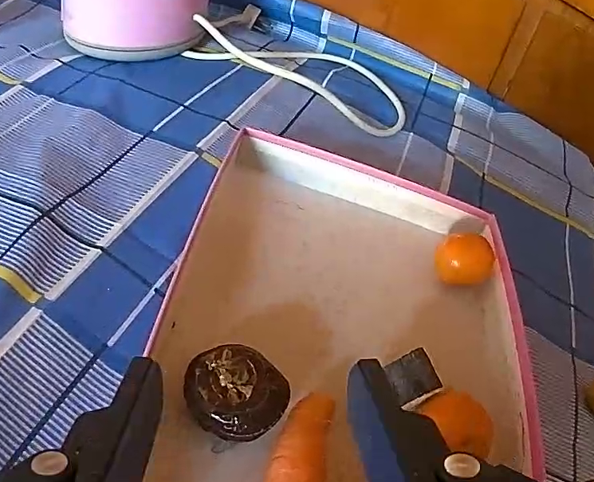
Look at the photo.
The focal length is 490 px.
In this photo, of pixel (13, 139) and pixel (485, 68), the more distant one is pixel (485, 68).
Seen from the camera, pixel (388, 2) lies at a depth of 0.498 meters.
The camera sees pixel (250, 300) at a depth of 0.254 meters.
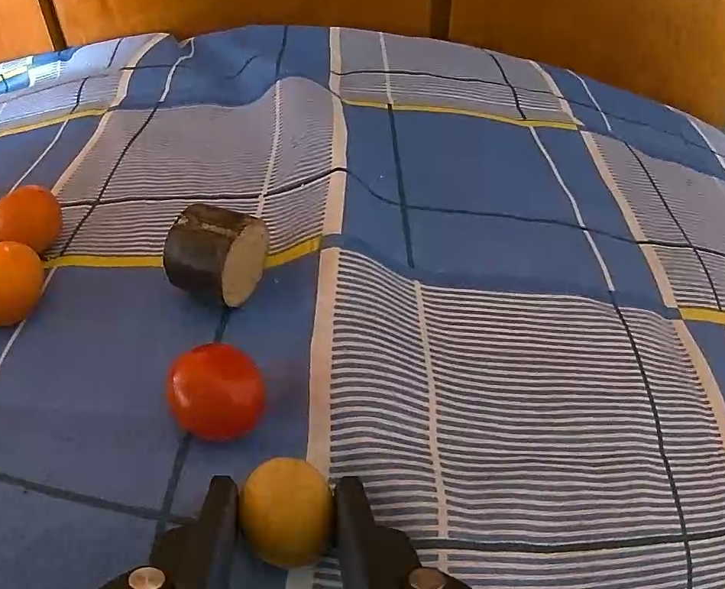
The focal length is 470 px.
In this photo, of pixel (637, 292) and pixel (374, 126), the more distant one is pixel (374, 126).
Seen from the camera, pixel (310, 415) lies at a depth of 0.140 meters.
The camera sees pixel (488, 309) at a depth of 0.182 meters.
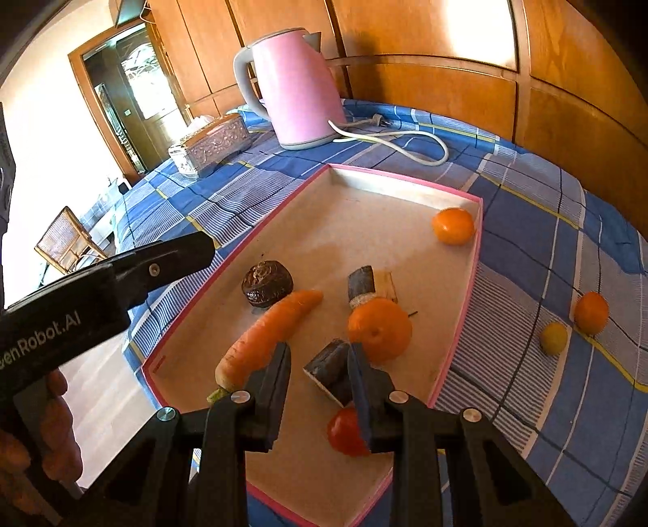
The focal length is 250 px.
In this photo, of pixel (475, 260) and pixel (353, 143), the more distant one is pixel (353, 143).
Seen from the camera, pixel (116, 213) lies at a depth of 0.582 meters.
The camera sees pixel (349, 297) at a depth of 0.175 meters.
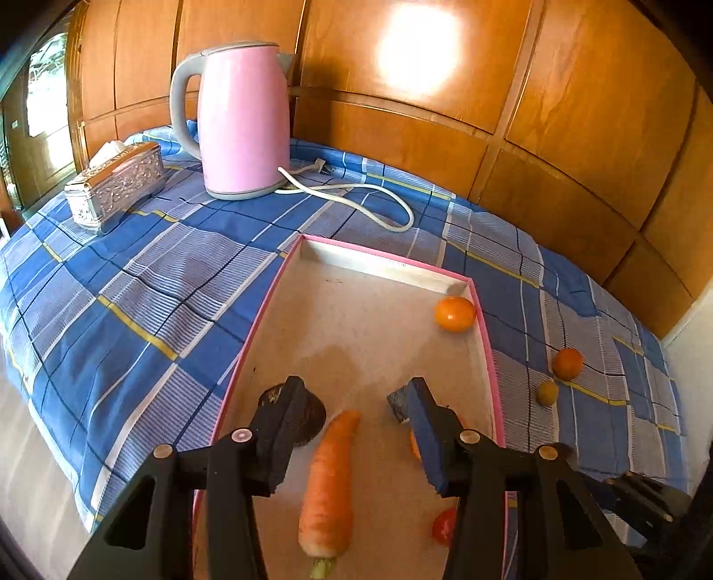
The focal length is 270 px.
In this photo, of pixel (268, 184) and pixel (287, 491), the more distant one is pixel (268, 184).
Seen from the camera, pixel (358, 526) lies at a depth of 0.135 meters.
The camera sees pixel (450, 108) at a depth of 0.348 meters.
